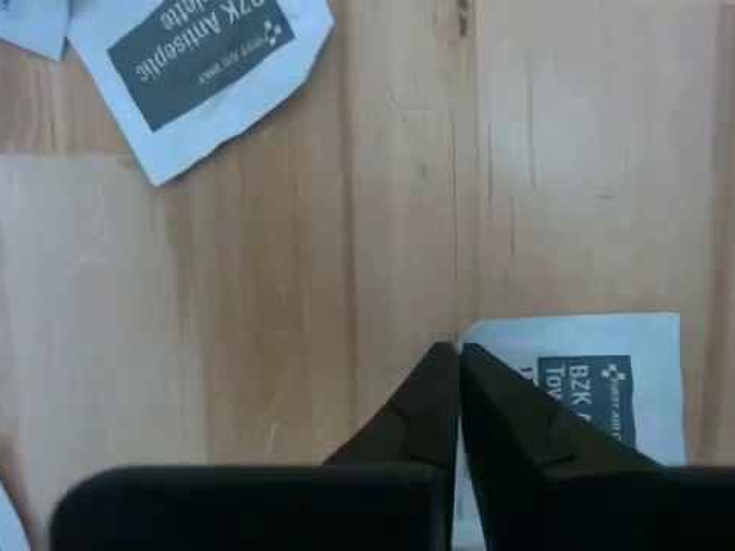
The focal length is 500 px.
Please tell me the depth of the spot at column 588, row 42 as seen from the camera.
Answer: Close to 3.4 inches.
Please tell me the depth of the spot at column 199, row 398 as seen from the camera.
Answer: Close to 4.1 inches.
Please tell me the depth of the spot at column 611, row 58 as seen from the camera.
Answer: Close to 3.4 inches.
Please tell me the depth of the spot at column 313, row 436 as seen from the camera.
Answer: Close to 4.1 inches.
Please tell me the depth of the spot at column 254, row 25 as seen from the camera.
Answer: Close to 3.6 inches.
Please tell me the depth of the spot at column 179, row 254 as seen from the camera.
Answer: Close to 4.0 inches.
